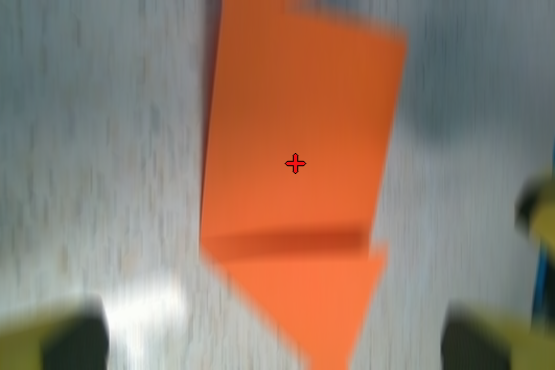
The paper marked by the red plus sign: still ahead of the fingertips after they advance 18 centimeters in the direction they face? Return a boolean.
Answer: false
